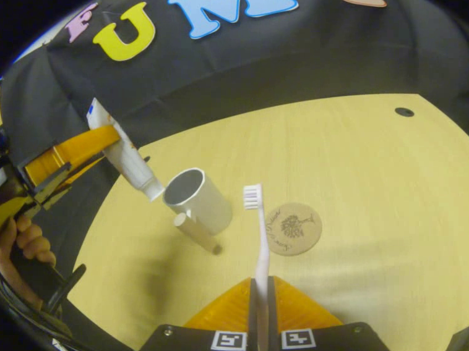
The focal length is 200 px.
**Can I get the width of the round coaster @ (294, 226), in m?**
Approximately 0.079 metres.

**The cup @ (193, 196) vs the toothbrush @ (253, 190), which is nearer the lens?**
The toothbrush, it seems.

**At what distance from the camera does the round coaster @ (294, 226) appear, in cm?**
About 27.5 centimetres.

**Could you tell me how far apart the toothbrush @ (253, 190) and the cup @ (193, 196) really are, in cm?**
~11.8 centimetres

